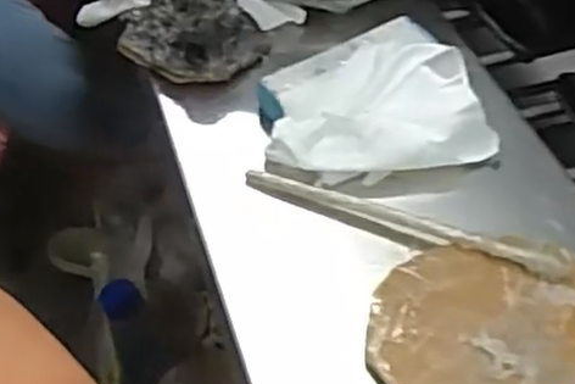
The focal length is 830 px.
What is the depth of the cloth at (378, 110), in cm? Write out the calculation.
Opposite edges: (258, 99), (480, 101)
Physical size ≈ 15.3 cm
Size in the image = √((480 - 258)² + (101 - 99)²) = 222 px
Depth = focal length · physical size / size in the image = 830 · 15.3 / 222 = 57.2 cm
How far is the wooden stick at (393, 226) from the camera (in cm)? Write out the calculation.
Opposite edges: (246, 180), (570, 271)
Physical size ≈ 20.5 cm
Size in the image = √((570 - 246)² + (271 - 180)²) = 337 px
Depth = focal length · physical size / size in the image = 830 · 20.5 / 337 = 50.5 cm
